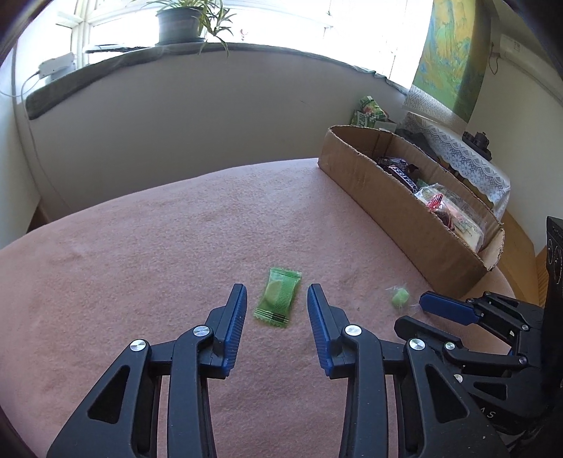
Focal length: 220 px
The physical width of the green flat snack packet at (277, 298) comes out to 22 mm.
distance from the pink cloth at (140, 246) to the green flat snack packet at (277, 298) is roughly 129 mm
